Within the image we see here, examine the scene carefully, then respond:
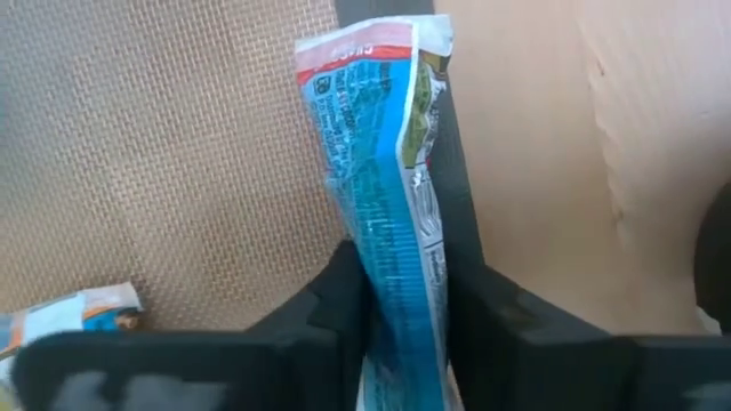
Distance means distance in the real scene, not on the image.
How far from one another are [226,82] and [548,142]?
92mm

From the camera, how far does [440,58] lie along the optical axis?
8.6 centimetres

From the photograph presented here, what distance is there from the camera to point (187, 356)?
0.033 meters

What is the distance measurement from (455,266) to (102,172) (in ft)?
0.340

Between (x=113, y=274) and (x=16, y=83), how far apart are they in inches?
2.41

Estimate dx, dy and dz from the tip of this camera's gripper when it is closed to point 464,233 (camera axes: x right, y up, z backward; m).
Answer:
(0.018, 0.009, 0.003)

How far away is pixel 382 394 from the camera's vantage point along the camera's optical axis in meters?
0.089

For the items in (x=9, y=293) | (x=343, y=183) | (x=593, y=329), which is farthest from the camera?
(x=9, y=293)

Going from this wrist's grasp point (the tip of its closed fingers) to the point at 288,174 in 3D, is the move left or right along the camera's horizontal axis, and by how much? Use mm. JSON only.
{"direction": "left", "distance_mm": 33}

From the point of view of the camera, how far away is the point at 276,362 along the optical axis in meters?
0.037

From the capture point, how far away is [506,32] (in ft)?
0.326

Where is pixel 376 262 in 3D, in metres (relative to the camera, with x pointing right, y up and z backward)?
(0.002, -0.014, -0.084)

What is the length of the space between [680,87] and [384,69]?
0.084 m

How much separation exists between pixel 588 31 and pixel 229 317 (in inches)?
5.19

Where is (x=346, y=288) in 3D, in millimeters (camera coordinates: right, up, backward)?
(-4, -18, -77)

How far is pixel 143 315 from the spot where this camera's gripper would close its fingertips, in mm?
80

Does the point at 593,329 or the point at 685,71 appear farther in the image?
the point at 685,71

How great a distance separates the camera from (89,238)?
0.108m

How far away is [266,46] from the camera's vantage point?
0.101m

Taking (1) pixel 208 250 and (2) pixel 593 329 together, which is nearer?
(2) pixel 593 329

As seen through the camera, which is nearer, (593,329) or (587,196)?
(593,329)

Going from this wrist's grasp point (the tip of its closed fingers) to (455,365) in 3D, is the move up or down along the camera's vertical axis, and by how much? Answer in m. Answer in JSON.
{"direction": "down", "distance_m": 0.022}

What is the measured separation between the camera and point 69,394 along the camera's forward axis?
0.113ft

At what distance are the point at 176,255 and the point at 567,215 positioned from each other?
0.378 ft

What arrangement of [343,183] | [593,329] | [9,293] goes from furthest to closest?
[9,293], [343,183], [593,329]

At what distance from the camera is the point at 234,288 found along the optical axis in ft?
0.358

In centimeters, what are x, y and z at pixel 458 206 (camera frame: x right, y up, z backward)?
(2.7, -0.1, -10.5)
